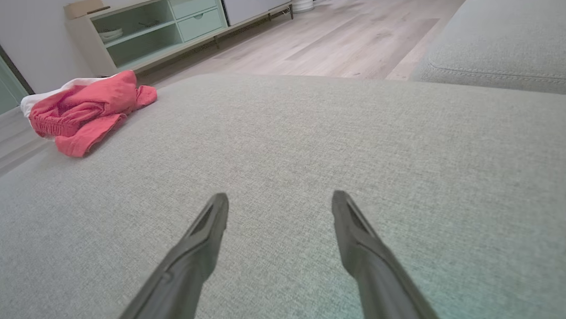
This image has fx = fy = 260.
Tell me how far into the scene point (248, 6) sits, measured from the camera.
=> Roughly 233 cm.
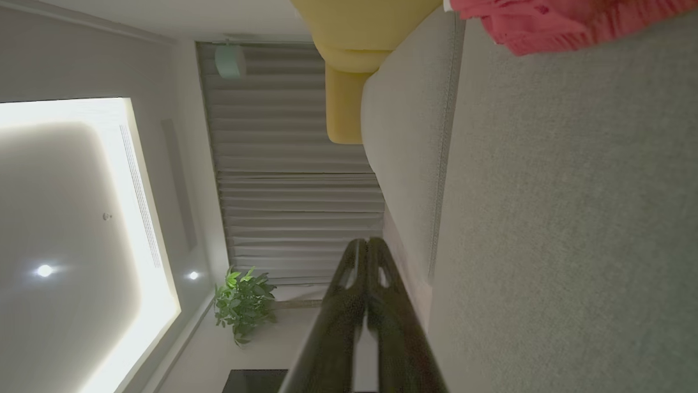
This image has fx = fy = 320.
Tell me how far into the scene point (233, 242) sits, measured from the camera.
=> Roughly 416 cm.
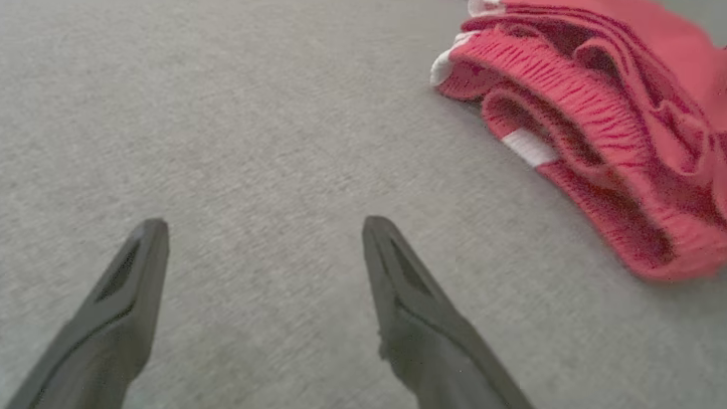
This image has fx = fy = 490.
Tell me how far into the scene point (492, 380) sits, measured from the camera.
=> Roughly 7 cm.
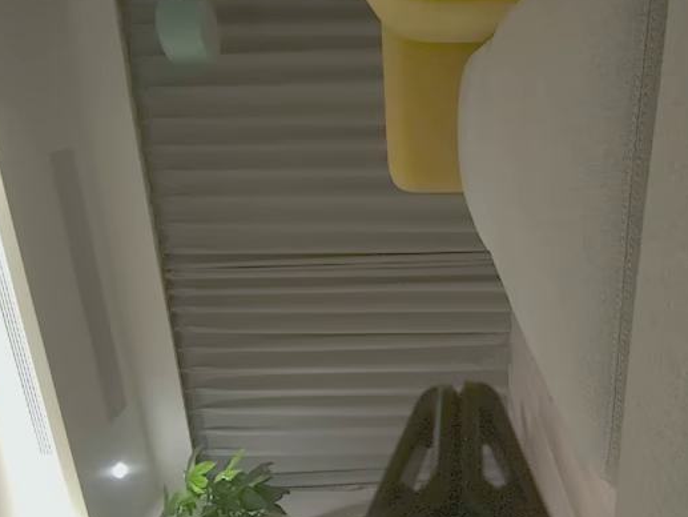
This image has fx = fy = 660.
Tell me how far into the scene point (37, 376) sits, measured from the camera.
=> Roughly 325 cm.
